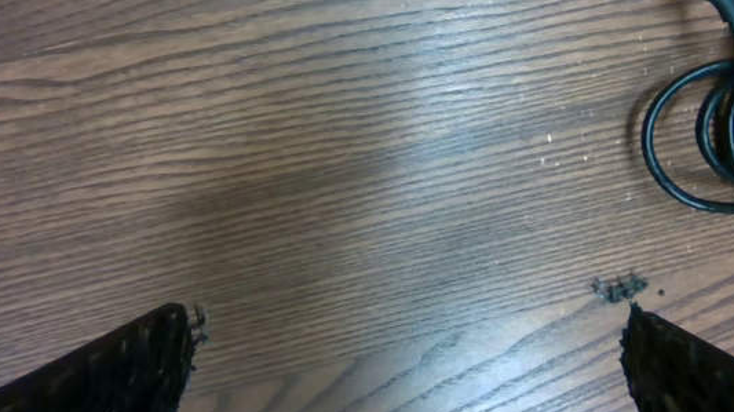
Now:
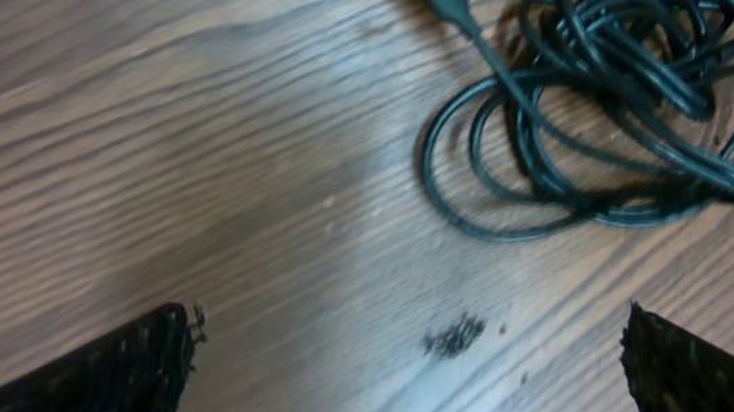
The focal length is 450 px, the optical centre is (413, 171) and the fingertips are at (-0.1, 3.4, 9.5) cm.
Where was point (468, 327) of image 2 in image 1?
[633, 280]
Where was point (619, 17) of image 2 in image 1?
out of view
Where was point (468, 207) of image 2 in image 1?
[664, 173]
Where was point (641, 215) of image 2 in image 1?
out of view
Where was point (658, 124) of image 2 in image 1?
out of view
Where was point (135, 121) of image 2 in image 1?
[416, 30]
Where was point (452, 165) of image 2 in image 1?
[659, 133]
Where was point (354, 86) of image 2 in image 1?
[598, 43]
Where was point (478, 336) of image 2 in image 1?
[639, 291]
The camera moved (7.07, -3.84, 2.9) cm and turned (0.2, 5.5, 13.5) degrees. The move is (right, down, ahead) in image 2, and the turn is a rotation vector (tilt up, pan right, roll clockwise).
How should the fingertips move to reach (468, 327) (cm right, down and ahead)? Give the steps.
In image 1: (633, 280)
Lens distortion: small
With the camera's turn undone = (633, 280) rotated by (-0.2, -5.5, -13.5) degrees = (601, 230)
Parallax in x = 601 − 468 = 133 px
Pixels from centre = 601 − 413 = 188 px
Depth = (focal length × move right − pixels from centre × move ahead) / parallax = (450 × 7.07 − 188 × 2.9) / 133 = (3181.5 − 545.2) / 133 = 2636.3 / 133 = 19.8 cm
Right of the camera = (x − centre x) × depth / focal length = (468 − 413) × 19.8 / 450 = 2.4 cm
Down from the camera = (y − centre y) × depth / focal length = (327 − 171) × 19.8 / 450 = 6.9 cm
Offset = (right, down, depth) − fingertips = (2.4, 6.9, 19.8) − (-0.1, 3.4, 9.5) = (2.5, 3.5, 10.3) cm
Between the fingers? no
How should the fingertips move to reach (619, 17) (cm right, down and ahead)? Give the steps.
In image 1: out of view, so can't triangulate
Estimated depth ≈ 17.3 cm
Right of the camera = (x − centre x) × depth / focal length = (619 − 413) × 17.3 / 450 = 7.9 cm
Down from the camera = (y − centre y) × depth / focal length = (17 − 171) × 17.3 / 450 = -5.9 cm
Offset = (right, down, depth) − fingertips = (7.9, -5.9, 17.3) − (-0.1, 3.4, 9.5) = (8.0, -9.3, 7.8) cm
Between the fingers? no
